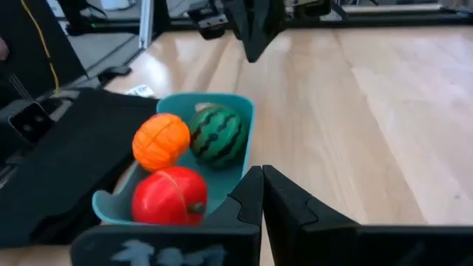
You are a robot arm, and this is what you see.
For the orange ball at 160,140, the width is 2.0 inches.
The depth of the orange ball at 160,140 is 7.7 inches.
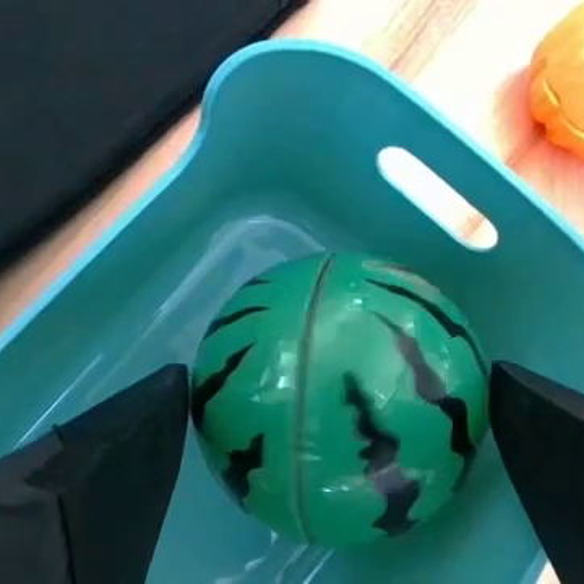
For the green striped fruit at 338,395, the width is 2.2 inches.
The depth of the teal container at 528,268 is 4.8 inches.
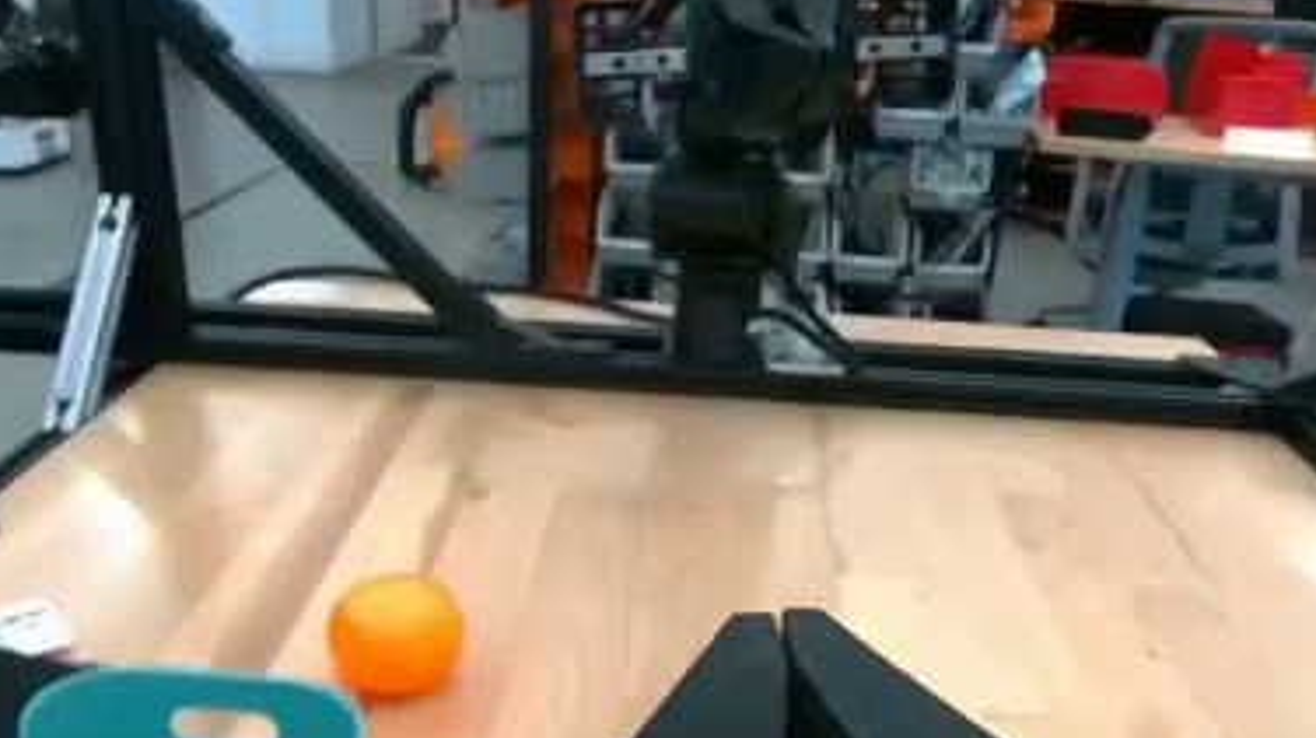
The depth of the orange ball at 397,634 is 16.8 inches.
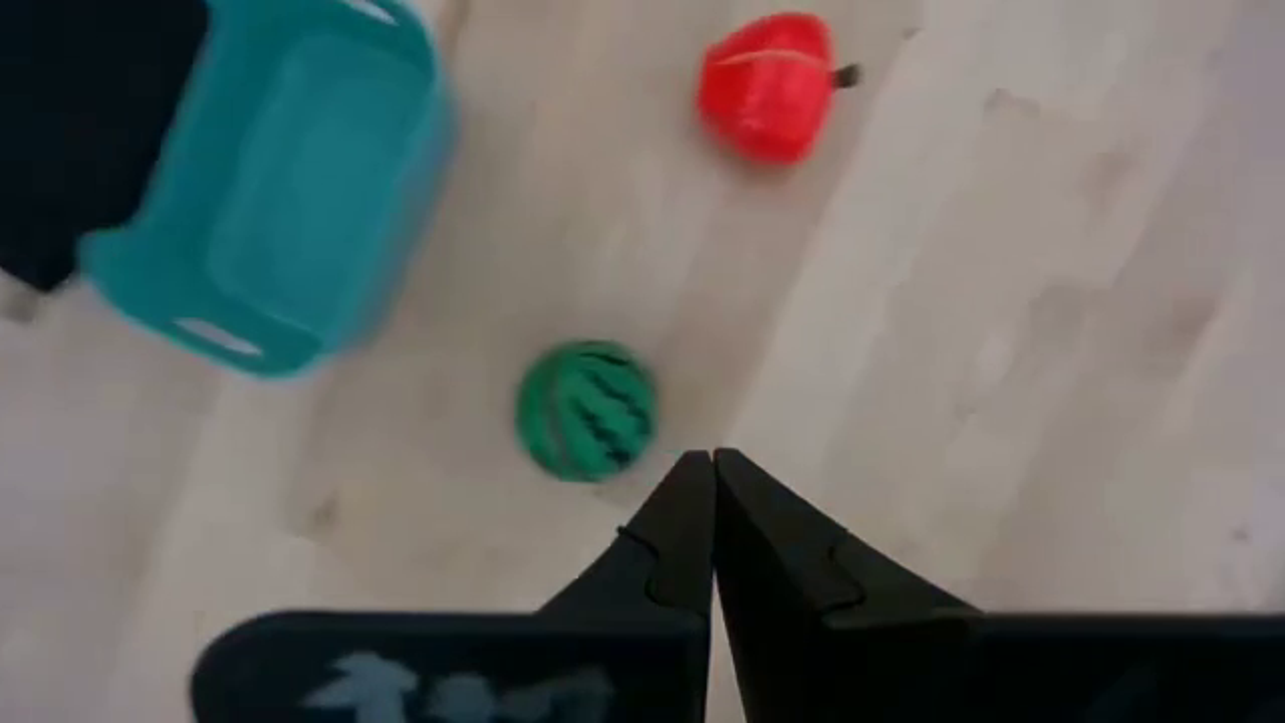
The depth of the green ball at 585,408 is 10.2 inches.
